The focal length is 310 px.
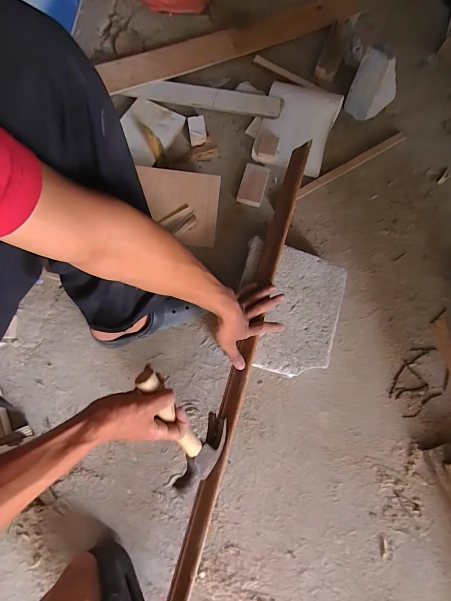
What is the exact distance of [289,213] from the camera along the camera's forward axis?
0.611 m

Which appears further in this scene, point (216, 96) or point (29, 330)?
point (216, 96)

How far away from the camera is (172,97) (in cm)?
74.9

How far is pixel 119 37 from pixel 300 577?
4.156 ft

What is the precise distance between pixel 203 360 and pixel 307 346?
0.214 m

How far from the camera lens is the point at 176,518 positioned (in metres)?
0.588

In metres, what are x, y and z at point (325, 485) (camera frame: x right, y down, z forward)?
(0.194, 0.359, 0.604)

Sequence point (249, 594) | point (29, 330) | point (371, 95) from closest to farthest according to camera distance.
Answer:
point (249, 594) < point (29, 330) < point (371, 95)

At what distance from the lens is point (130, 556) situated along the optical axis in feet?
1.875

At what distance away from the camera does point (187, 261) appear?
0.355 metres

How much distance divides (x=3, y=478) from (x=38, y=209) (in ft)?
0.876

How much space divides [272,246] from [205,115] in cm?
40.3

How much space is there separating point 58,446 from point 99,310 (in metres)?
0.201

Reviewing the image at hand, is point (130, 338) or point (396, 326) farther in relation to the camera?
point (396, 326)

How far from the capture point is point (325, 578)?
22.24 inches

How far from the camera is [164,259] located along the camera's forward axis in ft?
1.065

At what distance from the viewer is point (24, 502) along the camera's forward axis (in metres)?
0.312

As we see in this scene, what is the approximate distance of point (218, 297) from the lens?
429mm

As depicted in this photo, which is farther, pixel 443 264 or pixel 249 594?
pixel 443 264

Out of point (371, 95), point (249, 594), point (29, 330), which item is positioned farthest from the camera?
point (371, 95)

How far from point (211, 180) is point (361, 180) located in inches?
14.37

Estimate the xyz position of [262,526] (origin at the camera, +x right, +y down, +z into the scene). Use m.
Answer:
(0.070, 0.426, 0.585)

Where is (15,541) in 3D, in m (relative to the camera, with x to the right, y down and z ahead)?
(-0.389, 0.446, 0.576)
